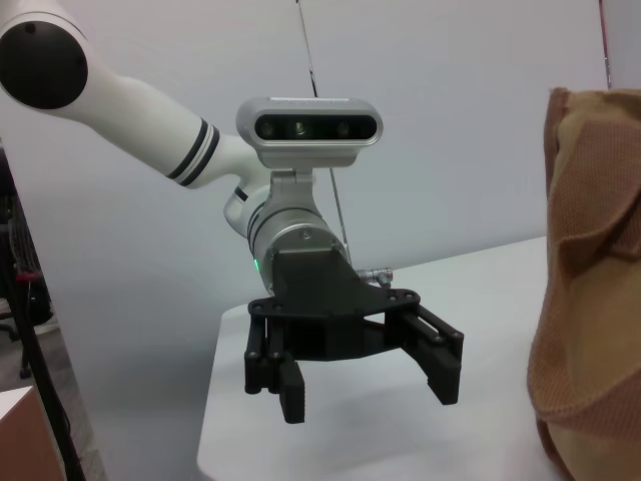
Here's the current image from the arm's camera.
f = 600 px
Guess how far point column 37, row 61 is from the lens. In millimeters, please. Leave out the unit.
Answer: 449
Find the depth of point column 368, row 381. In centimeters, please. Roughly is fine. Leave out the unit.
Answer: 55
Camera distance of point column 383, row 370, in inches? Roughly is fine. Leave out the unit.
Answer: 22
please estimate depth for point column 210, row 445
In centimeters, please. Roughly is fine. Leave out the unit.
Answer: 49
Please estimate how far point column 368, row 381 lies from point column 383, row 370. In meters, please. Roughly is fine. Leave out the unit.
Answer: 0.02
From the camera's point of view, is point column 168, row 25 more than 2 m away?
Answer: No
